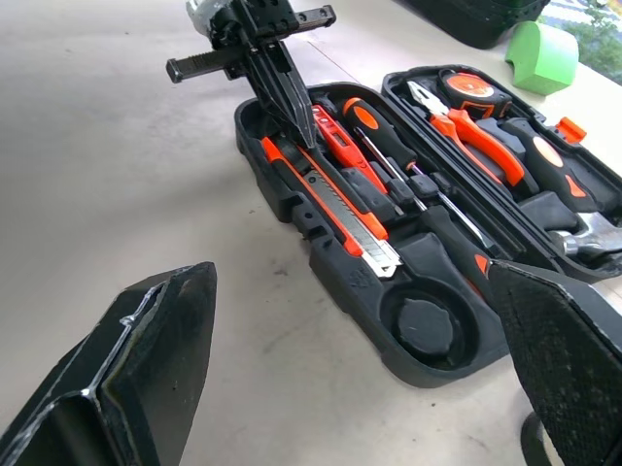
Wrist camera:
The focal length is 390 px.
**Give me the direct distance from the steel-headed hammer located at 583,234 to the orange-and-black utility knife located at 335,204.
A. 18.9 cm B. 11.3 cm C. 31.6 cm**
A

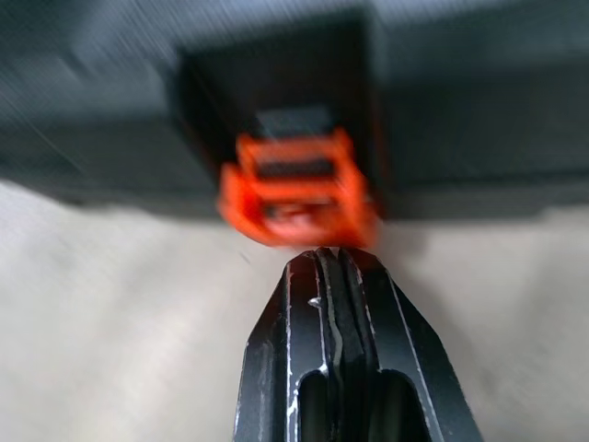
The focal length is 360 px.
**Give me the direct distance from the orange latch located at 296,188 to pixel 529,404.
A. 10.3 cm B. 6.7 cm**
B

